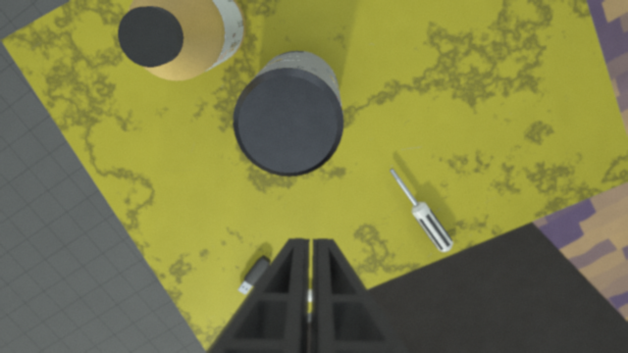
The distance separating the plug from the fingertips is 0.34 metres.
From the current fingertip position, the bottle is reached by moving 0.07 metres left, 0.04 metres up and 0.16 metres forward.
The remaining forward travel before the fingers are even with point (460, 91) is 0.30 metres.
